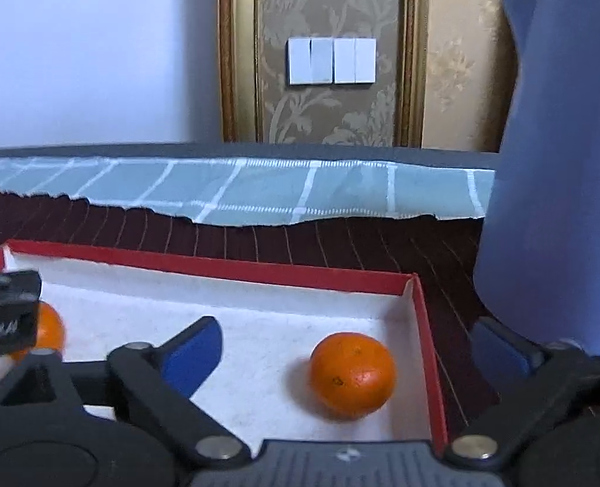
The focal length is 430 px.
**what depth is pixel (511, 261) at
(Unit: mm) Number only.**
255

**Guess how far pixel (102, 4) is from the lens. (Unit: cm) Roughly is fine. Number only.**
76

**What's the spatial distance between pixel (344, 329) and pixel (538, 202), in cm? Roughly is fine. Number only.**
14

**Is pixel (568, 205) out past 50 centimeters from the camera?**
Nope

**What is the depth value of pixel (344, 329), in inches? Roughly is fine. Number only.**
10

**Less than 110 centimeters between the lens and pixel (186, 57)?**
Yep

